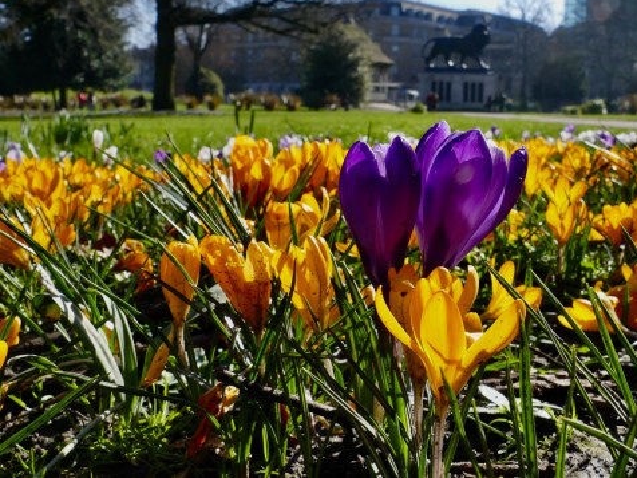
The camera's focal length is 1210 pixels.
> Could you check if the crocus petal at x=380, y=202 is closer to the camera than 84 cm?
Yes
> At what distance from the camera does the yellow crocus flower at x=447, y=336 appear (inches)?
14.5 in or so.
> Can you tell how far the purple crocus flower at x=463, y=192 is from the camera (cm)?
About 37.5 cm from the camera.
